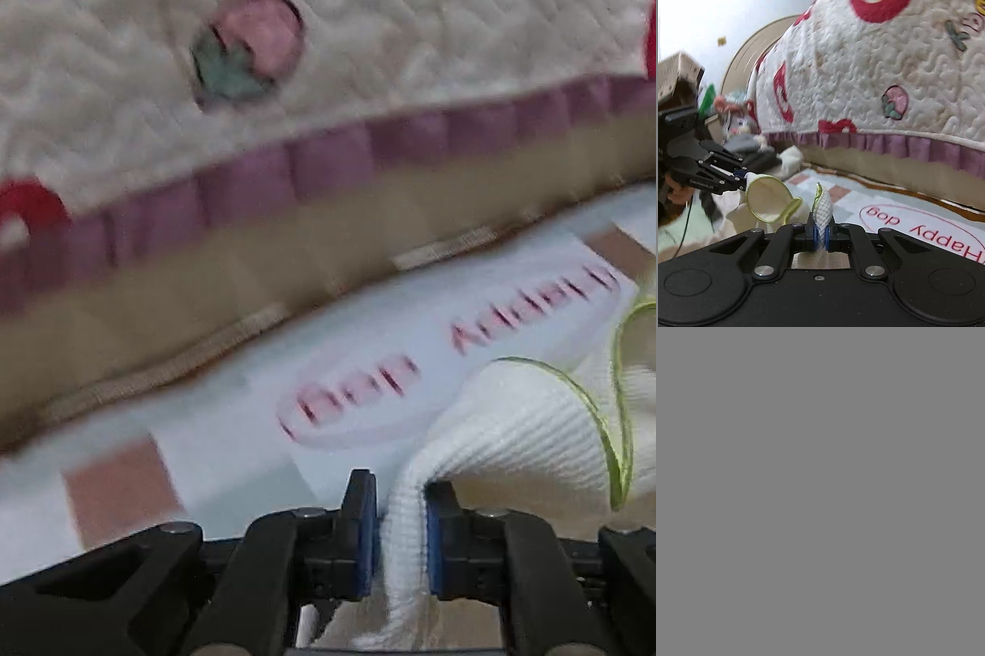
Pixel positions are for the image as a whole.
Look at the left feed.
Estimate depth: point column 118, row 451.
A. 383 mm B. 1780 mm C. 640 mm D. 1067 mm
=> A
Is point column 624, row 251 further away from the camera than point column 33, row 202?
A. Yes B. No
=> A
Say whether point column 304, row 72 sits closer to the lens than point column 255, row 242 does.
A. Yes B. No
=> A
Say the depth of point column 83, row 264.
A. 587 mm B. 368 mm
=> B
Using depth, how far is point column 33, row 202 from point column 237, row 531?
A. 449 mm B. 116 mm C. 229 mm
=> C
